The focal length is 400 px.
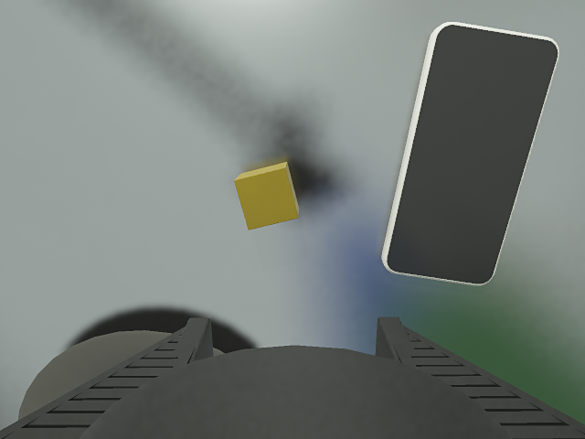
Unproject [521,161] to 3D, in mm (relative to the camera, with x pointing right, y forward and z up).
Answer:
(138, 238, 35)

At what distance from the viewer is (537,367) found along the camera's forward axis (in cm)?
28.1

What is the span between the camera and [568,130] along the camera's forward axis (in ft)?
0.791

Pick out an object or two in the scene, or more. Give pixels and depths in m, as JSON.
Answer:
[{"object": "block", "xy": [267, 196], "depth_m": 0.224}, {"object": "phone", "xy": [467, 151], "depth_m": 0.237}]

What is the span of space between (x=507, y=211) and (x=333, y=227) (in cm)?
10.8

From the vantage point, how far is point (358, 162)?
0.248 meters

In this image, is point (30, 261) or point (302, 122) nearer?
point (302, 122)

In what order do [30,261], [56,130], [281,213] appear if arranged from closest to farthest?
1. [281,213]
2. [56,130]
3. [30,261]

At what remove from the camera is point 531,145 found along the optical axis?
9.29 inches

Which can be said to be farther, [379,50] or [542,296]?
[542,296]

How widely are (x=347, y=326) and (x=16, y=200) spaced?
0.774 ft

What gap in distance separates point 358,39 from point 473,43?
6.4 cm

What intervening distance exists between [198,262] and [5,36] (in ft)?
0.578

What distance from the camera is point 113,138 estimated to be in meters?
0.247

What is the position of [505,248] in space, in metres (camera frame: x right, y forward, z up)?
(0.140, 0.260, -0.019)

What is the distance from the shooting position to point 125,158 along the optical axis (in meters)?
0.250

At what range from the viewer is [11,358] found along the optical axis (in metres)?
0.287

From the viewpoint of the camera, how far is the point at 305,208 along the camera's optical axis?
256 millimetres
